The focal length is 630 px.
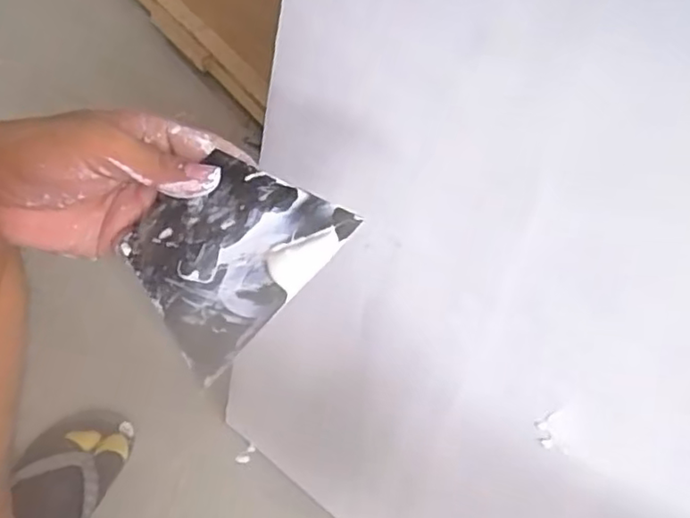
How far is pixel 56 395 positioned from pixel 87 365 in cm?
5.1

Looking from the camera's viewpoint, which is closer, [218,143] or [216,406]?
[218,143]

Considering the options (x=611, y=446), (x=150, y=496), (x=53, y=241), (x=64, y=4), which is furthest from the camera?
(x=64, y=4)

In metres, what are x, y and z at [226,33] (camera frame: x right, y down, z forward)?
(-0.200, -0.380, 1.059)

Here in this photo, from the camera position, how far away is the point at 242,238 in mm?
324

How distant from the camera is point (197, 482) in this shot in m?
0.73

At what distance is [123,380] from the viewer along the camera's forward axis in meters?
0.79

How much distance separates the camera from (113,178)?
321mm

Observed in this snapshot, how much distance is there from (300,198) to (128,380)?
21.84 inches

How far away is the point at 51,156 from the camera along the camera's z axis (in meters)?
0.30

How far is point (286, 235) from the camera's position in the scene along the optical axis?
319mm

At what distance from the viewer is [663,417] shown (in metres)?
0.38

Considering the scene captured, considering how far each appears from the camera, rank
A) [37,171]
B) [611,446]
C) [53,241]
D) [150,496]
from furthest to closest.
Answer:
[150,496] → [611,446] → [53,241] → [37,171]

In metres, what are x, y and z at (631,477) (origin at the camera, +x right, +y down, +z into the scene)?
(0.189, 0.144, 0.412)

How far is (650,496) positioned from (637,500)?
0.43 inches

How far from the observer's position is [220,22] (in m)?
1.05

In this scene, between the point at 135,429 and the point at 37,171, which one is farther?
the point at 135,429

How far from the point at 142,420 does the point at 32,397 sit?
0.13 meters

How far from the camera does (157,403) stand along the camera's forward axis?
0.77 meters

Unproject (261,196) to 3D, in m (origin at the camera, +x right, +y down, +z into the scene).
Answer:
(-0.044, -0.033, 0.334)

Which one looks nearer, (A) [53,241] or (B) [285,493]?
(A) [53,241]

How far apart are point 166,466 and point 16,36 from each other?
943 millimetres

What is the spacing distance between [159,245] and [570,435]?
0.30 m
